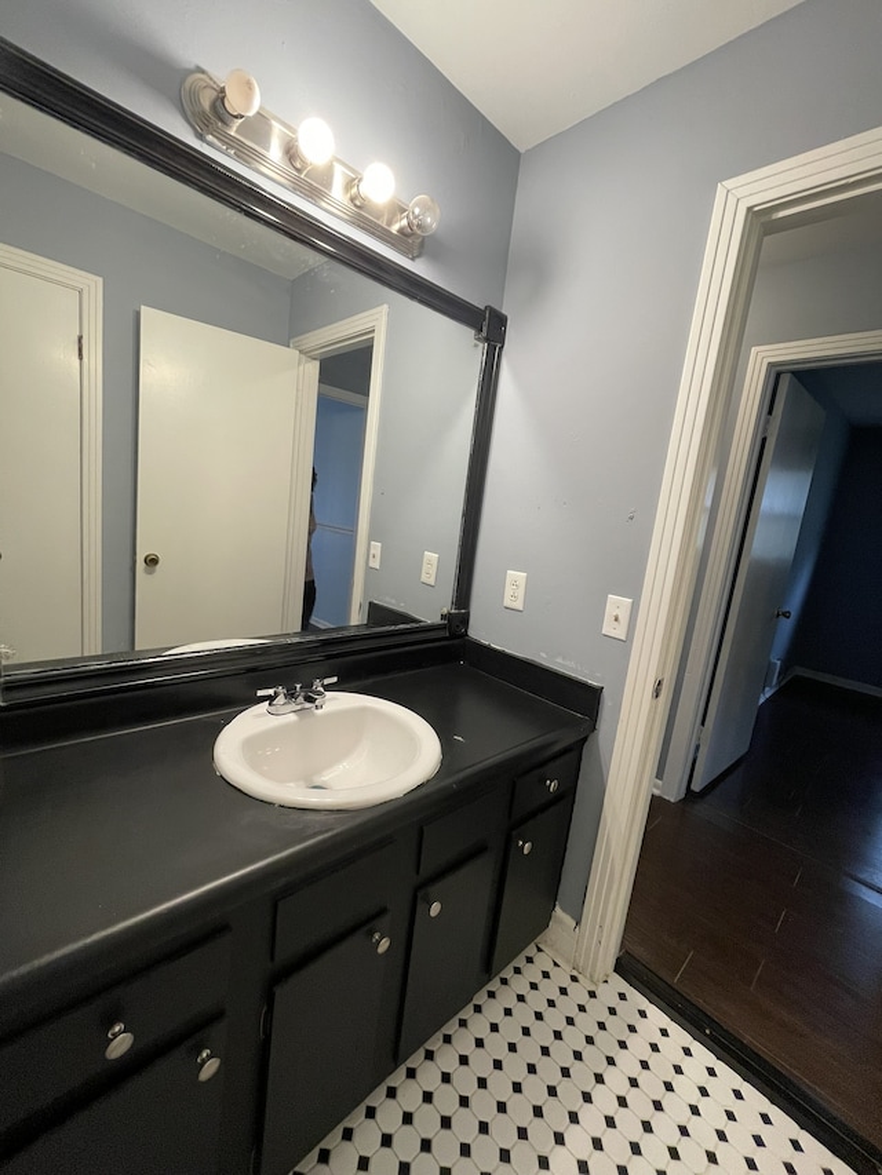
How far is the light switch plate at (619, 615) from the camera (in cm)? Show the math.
Opposite edges: (621, 596), (613, 639)
Physical span ≈ 11.9 cm
Span in the image = √((621 − 613)² + (639 − 596)²) = 44 px
Focal length ≈ 490 px
Distance = focal length × physical span / span in the image = 490 × 11.9 / 44 = 132.5 cm
